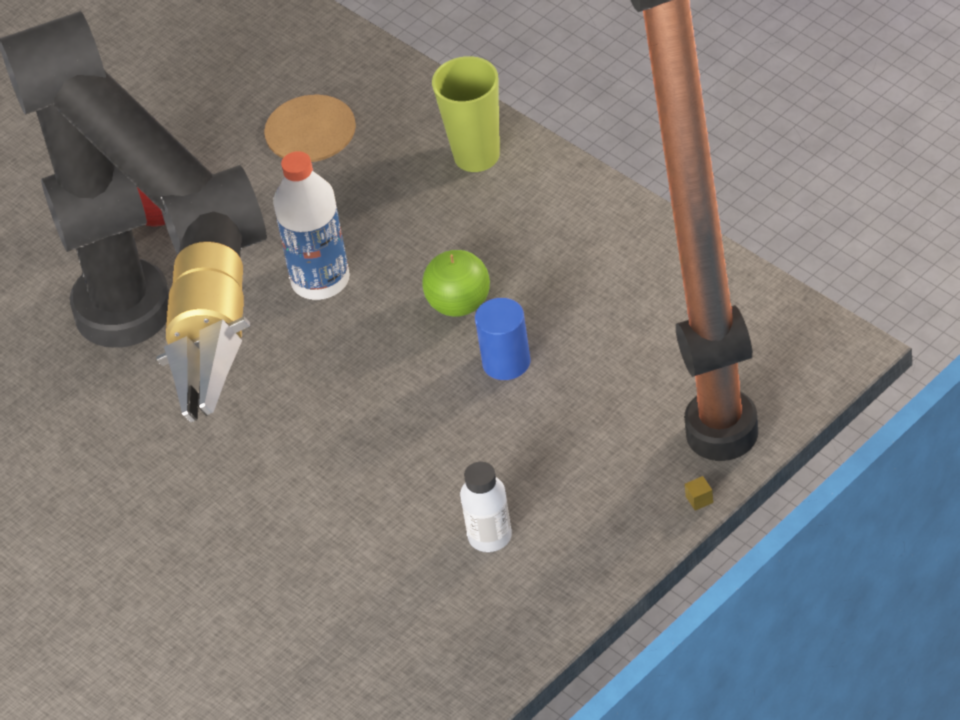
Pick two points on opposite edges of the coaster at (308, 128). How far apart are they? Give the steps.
Real size: about 9.8 cm
Edge pixels: (265, 128), (354, 128)
Size in the image = 354 - 265 = 89 px
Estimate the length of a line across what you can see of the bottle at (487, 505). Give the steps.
Real size: about 4.3 cm
Edge pixels: (463, 510), (506, 503)
Size in the image = sqrt((506 - 463)^2 + (510 - 503)^2) = 44 px
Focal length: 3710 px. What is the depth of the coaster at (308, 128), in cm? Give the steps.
Distance from the camera = focal length * real size / size in the image = 3710 * 9.8 / 89 = 408.5 cm
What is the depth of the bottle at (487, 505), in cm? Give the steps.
Distance from the camera = focal length * real size / size in the image = 3710 * 4.3 / 44 = 362.6 cm
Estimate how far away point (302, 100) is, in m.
4.07
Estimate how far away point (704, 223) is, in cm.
347.3
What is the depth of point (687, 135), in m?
3.40
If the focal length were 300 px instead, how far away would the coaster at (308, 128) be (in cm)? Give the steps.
Distance from the camera = focal length * real size / size in the image = 300 * 9.8 / 89 = 33.0 cm
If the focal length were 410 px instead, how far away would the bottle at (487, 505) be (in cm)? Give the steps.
Distance from the camera = focal length * real size / size in the image = 410 * 4.3 / 44 = 40.1 cm
